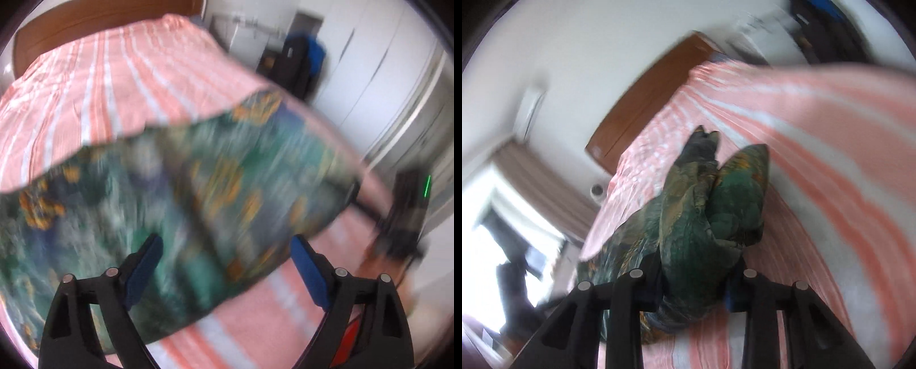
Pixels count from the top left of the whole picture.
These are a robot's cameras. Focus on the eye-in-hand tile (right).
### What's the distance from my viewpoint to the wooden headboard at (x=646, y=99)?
Approx. 148.6 cm.

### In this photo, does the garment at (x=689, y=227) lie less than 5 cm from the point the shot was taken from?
No.

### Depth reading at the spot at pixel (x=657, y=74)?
Approx. 138.2 cm.

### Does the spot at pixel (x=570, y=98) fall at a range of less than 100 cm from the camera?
No.

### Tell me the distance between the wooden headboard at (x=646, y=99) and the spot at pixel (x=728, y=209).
Approx. 172.6 cm.

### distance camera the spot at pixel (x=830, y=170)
Approx. 14.9 cm.

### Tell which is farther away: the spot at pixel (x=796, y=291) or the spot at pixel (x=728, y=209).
The spot at pixel (x=728, y=209).

